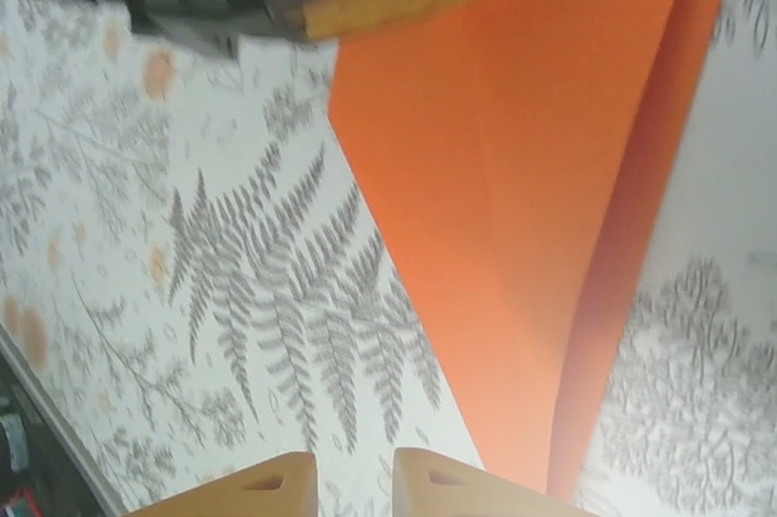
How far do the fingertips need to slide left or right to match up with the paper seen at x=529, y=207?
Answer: Right 4.1 cm
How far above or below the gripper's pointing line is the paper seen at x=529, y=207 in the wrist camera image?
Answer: Up 2.4 cm
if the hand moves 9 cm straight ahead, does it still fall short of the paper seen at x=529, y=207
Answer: No
